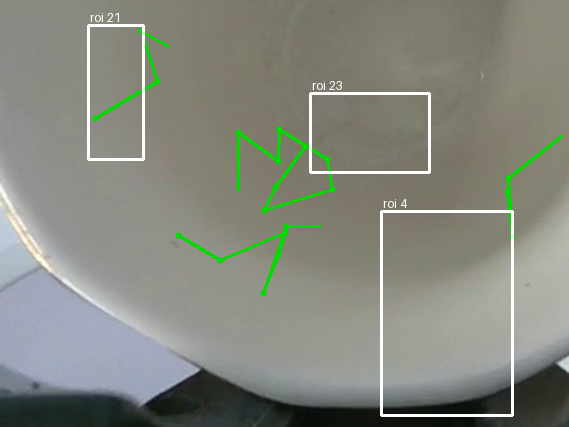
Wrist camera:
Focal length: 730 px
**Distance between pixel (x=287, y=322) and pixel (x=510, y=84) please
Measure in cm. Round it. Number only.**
5

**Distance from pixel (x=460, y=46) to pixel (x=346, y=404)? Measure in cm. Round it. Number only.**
7

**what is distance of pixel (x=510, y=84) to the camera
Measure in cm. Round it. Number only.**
11

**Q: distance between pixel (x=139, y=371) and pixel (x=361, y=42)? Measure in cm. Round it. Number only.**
82

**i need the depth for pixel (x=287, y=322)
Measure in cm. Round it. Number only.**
9

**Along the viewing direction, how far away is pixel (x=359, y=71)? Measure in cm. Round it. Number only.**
12

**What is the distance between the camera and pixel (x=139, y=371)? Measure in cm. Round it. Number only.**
89

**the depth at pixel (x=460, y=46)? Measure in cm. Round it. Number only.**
12

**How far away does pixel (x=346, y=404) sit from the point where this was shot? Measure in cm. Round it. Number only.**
7

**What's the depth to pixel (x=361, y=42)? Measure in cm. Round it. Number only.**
12

